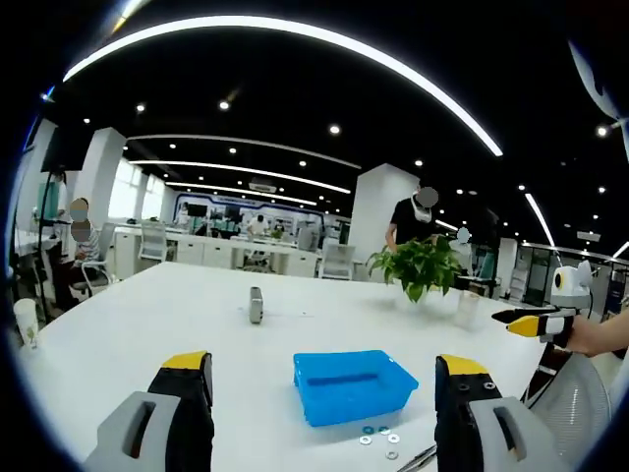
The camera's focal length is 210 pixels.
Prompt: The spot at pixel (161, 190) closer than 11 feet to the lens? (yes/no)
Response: No.

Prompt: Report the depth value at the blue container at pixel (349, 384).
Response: The blue container at pixel (349, 384) has a depth from the camera of 1.0 feet.

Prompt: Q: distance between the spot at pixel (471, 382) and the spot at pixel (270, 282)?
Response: The distance of the spot at pixel (471, 382) from the spot at pixel (270, 282) is about 3.1 feet.

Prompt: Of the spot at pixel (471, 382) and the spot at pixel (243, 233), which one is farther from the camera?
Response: Between the spot at pixel (471, 382) and the spot at pixel (243, 233), the one that lies farther from the camera is the spot at pixel (243, 233).

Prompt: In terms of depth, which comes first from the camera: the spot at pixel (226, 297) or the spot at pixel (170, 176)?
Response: Comparing the spot at pixel (226, 297) and the spot at pixel (170, 176), the smaller distance from the camera belongs to the spot at pixel (226, 297).

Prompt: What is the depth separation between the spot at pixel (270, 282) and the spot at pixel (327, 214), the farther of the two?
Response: How much farther the spot at pixel (327, 214) is than the spot at pixel (270, 282) from the camera: 14.4 feet.

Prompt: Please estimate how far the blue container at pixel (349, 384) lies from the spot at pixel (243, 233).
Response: The estimated distance from the spot at pixel (243, 233) to the blue container at pixel (349, 384) is 17.7 feet.

